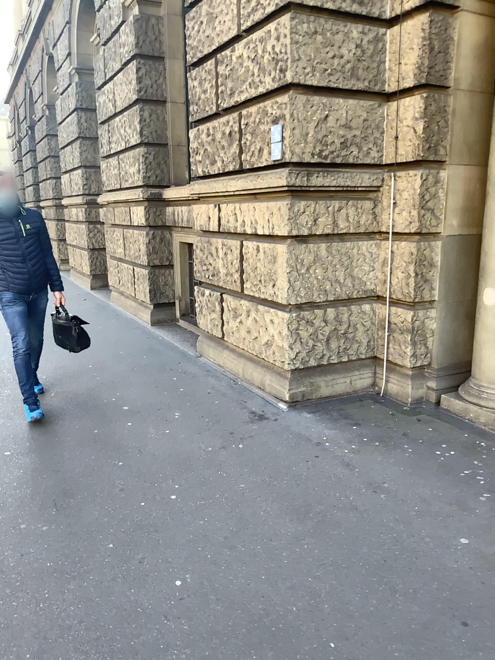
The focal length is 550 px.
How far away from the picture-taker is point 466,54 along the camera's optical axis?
3918 mm

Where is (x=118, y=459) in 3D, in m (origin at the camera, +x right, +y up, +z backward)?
(-0.79, -0.84, -3.36)

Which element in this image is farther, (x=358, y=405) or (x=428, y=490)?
(x=358, y=405)

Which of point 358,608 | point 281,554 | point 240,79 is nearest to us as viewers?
point 358,608

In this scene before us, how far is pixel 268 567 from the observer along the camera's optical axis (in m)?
2.34

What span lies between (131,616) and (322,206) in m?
3.01

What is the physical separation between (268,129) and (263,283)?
3.85 feet

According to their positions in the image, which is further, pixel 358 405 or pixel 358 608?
pixel 358 405

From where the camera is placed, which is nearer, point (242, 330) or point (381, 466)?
point (381, 466)

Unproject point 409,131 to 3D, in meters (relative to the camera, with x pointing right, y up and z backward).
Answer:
(1.18, 1.38, -3.93)

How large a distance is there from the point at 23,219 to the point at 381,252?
108 inches

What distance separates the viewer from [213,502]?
2854mm

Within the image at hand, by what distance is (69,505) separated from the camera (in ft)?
9.28

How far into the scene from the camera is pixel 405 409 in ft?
13.6

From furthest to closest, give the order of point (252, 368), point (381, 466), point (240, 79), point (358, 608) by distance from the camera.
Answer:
point (252, 368) → point (240, 79) → point (381, 466) → point (358, 608)

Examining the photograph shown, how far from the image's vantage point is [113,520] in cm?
269

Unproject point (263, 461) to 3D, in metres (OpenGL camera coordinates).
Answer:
(0.10, -0.84, -3.32)

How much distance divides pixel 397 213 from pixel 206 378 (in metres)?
2.13

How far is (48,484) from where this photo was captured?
3.05 metres

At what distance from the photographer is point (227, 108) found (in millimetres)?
4555

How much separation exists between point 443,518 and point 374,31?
3.33 meters

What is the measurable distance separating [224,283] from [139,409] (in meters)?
1.44

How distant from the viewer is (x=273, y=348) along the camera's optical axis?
4.39 m
